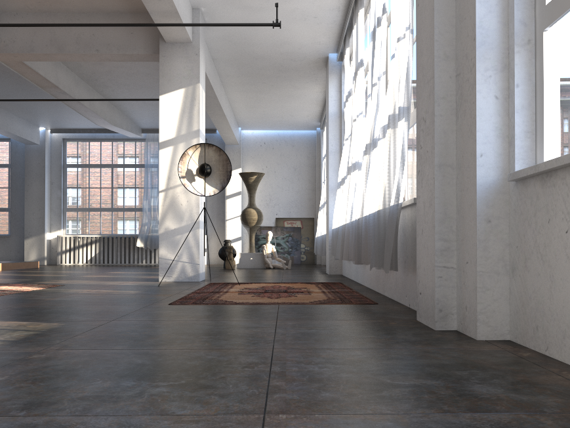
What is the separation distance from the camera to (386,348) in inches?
109

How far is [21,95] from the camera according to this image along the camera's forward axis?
44.3 feet

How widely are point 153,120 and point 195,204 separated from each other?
830 centimetres

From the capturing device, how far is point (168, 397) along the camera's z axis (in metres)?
1.87

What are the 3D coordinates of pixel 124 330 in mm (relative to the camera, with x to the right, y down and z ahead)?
(-947, 687, 3414)

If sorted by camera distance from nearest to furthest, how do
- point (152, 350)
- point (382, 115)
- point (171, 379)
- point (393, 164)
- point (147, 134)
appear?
point (171, 379), point (152, 350), point (393, 164), point (382, 115), point (147, 134)

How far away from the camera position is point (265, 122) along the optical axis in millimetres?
16279

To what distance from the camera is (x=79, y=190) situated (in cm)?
1740

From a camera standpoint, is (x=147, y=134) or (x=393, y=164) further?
(x=147, y=134)

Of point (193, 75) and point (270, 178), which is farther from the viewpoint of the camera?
point (270, 178)

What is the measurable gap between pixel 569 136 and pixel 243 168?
15059 mm

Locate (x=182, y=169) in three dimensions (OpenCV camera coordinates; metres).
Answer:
(-1.40, -0.60, 7.93)

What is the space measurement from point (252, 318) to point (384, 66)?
10.4 feet

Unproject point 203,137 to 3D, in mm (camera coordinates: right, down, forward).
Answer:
(-1236, -1148, 8841)

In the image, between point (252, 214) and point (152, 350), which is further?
point (252, 214)

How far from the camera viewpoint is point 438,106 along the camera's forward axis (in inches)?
136

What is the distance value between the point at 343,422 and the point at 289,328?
1.89 m

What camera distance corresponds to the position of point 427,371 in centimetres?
225

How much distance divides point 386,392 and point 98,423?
91 centimetres

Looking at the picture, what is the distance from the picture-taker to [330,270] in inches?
412

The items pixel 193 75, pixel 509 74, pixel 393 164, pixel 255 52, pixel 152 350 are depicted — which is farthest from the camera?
pixel 255 52

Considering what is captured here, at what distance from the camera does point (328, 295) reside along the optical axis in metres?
5.87

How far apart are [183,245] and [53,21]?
3.83m
